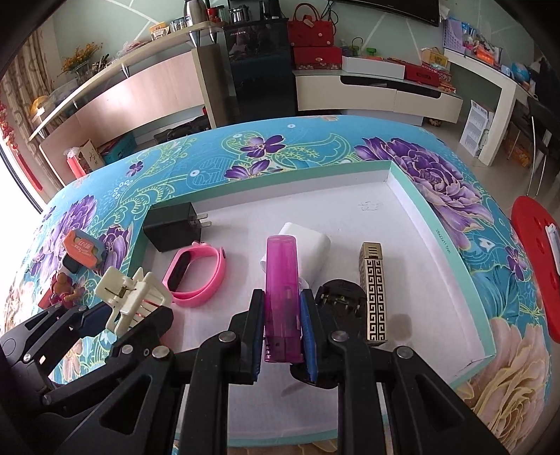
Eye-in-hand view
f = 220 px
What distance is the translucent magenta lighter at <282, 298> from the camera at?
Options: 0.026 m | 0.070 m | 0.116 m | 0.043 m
0.116 m
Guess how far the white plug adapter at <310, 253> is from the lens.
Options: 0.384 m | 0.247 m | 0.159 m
0.159 m
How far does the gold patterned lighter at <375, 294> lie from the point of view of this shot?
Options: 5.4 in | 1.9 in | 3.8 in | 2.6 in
5.4 in
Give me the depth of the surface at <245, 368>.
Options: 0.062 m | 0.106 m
0.062 m
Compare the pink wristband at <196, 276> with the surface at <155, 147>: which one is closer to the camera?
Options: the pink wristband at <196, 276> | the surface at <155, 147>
the pink wristband at <196, 276>
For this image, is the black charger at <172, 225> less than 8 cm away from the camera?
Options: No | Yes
No
